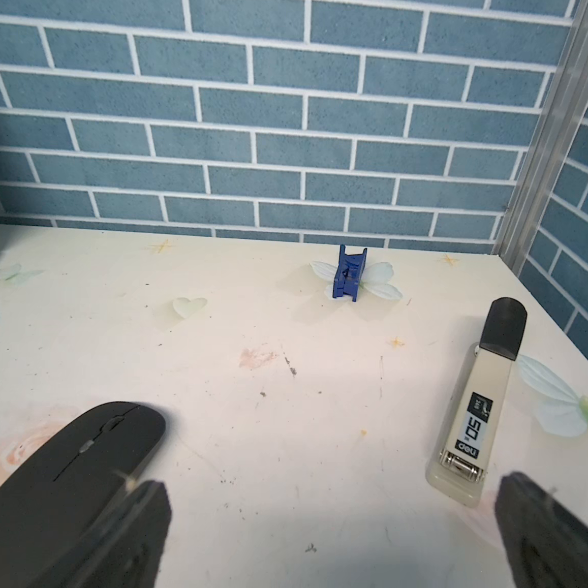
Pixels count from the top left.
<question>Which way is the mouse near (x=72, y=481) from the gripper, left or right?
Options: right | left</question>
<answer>left</answer>
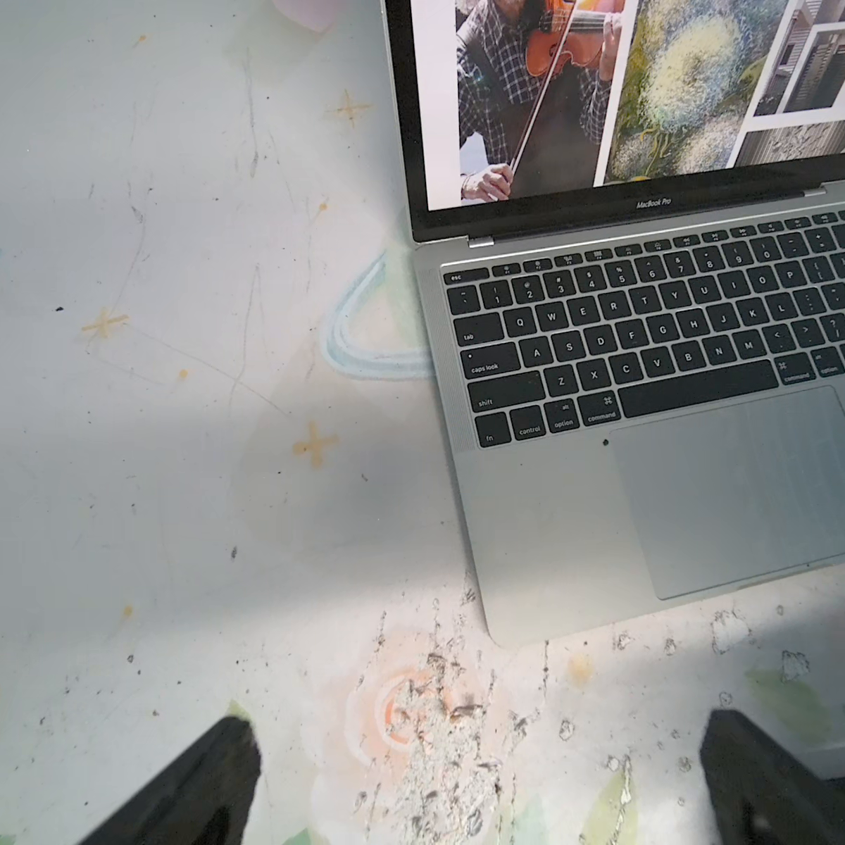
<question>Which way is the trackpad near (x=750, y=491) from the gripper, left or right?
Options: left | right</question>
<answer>right</answer>
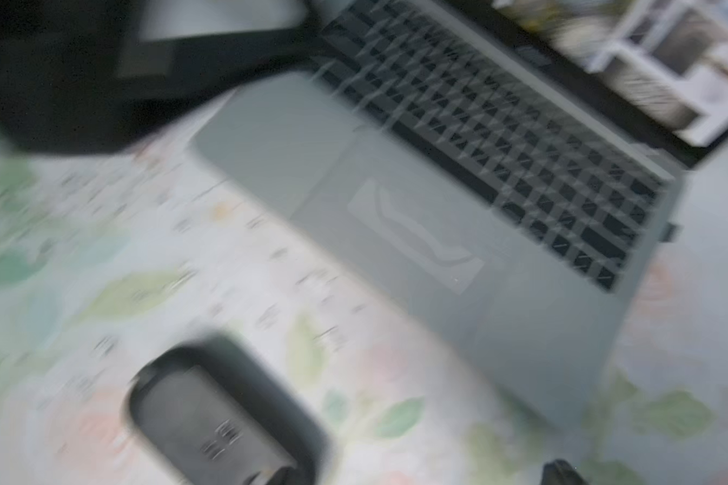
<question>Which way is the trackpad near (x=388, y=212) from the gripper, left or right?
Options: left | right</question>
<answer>left</answer>
